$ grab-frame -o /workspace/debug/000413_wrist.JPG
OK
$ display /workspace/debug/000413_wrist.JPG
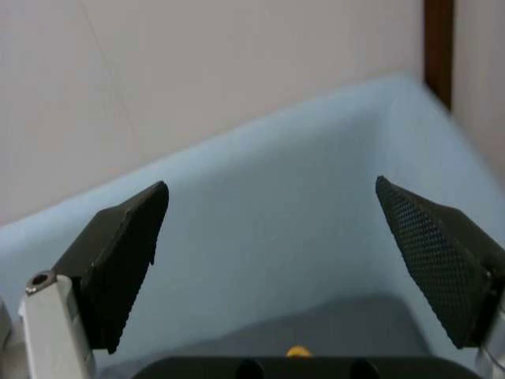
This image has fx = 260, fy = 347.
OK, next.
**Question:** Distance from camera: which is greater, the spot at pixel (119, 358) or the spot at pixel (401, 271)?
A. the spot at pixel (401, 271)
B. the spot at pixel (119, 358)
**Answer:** B. the spot at pixel (119, 358)

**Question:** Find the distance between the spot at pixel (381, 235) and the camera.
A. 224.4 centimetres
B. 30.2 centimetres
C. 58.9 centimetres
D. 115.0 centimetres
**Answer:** C. 58.9 centimetres

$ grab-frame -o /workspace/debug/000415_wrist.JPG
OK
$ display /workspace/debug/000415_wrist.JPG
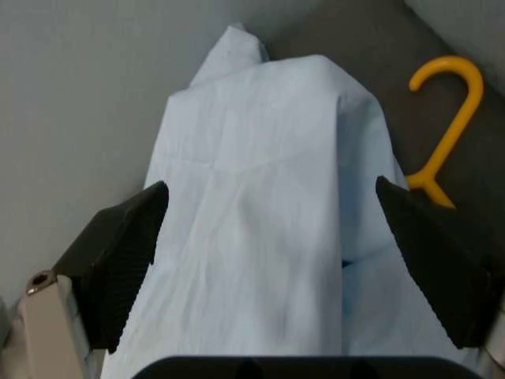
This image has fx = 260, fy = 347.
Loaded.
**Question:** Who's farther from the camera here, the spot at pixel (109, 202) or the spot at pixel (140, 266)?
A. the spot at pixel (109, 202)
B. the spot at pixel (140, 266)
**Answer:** A. the spot at pixel (109, 202)

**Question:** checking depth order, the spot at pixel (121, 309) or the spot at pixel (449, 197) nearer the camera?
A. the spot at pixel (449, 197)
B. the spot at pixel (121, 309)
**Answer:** B. the spot at pixel (121, 309)

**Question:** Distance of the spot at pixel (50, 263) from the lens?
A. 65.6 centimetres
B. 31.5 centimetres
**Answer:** A. 65.6 centimetres

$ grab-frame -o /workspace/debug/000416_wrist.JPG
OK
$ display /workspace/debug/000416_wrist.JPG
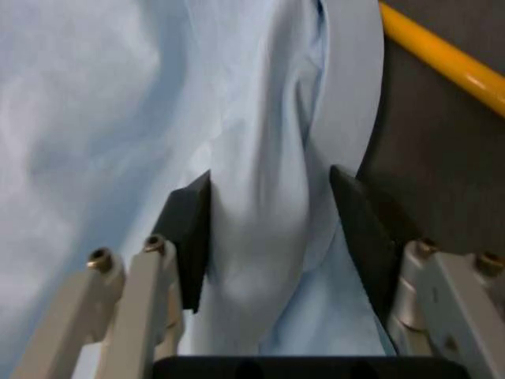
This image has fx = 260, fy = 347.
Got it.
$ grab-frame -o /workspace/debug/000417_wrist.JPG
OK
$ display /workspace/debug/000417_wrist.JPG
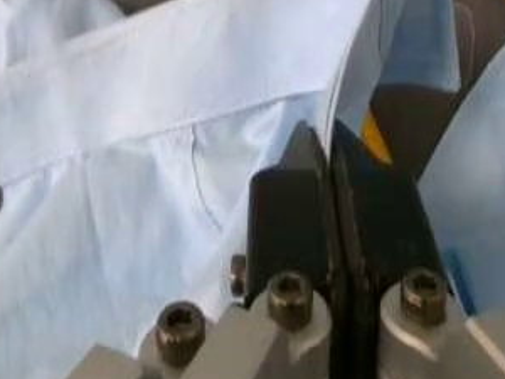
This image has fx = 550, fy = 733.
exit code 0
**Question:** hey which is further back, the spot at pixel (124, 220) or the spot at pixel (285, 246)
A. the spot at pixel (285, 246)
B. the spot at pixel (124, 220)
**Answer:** B. the spot at pixel (124, 220)

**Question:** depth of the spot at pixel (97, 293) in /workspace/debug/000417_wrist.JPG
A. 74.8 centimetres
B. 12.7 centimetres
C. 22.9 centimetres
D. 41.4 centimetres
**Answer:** C. 22.9 centimetres

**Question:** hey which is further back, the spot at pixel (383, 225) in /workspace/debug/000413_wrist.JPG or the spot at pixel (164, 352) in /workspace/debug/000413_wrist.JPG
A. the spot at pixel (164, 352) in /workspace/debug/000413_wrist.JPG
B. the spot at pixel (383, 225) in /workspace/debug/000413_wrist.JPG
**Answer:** A. the spot at pixel (164, 352) in /workspace/debug/000413_wrist.JPG

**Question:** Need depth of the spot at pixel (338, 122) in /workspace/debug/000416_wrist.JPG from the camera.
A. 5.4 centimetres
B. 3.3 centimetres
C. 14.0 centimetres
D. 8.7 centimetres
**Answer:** C. 14.0 centimetres

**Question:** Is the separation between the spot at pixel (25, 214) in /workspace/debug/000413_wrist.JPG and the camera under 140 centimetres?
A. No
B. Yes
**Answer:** B. Yes

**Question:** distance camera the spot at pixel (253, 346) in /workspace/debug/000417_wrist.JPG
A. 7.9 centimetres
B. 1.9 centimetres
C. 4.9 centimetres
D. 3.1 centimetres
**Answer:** A. 7.9 centimetres

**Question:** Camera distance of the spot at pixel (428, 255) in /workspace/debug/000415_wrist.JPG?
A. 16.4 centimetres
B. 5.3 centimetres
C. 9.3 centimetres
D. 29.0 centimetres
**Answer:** C. 9.3 centimetres

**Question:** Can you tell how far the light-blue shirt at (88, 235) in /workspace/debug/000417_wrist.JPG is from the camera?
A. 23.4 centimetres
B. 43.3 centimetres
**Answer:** A. 23.4 centimetres

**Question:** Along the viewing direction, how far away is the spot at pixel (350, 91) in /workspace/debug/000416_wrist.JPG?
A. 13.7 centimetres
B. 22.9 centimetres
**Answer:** A. 13.7 centimetres

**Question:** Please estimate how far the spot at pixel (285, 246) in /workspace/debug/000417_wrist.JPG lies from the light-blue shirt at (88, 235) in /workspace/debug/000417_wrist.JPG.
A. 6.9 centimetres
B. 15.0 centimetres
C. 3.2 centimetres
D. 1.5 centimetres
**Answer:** B. 15.0 centimetres

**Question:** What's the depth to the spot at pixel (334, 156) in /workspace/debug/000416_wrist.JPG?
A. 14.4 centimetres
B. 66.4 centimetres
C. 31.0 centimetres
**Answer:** A. 14.4 centimetres

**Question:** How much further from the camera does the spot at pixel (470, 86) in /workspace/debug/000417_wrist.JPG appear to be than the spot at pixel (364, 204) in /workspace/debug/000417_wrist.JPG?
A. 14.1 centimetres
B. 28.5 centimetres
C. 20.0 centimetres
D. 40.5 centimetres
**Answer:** A. 14.1 centimetres

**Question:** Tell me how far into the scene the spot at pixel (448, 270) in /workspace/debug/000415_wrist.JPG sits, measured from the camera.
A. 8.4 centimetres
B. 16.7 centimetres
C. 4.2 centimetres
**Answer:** A. 8.4 centimetres

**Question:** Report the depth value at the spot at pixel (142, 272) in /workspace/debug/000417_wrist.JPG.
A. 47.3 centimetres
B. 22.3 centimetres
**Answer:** B. 22.3 centimetres

